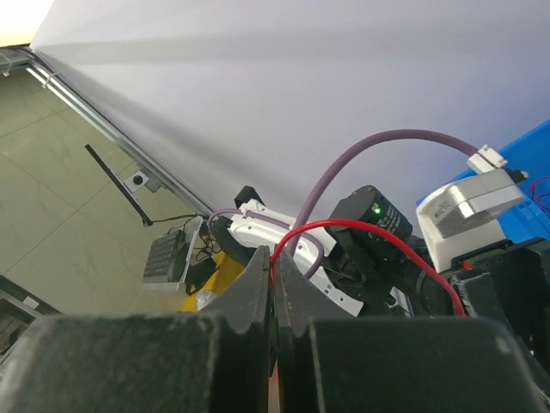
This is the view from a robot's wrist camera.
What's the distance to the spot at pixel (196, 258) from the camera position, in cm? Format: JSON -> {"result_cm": 95.9}
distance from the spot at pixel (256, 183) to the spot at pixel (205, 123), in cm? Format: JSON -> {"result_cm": 19.4}
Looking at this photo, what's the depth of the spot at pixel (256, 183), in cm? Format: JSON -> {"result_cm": 86.9}
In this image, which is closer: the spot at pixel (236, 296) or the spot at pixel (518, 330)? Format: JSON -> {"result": "spot at pixel (236, 296)"}
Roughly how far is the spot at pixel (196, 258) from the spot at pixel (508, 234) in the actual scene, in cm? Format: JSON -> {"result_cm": 75.3}
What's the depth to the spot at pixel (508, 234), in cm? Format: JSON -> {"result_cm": 64.0}
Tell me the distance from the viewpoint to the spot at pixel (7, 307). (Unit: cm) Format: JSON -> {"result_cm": 240.5}
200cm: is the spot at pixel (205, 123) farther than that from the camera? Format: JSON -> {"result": false}
